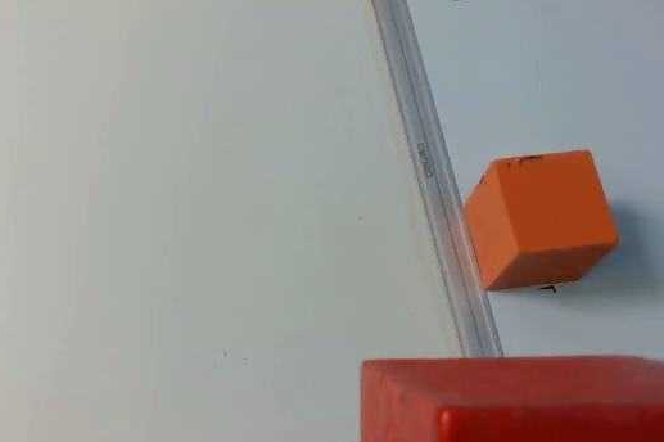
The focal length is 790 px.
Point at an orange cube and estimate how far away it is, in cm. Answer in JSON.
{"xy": [540, 217], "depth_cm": 37.4}
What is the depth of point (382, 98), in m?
0.464
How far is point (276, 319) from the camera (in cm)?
40.9
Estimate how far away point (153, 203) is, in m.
0.430
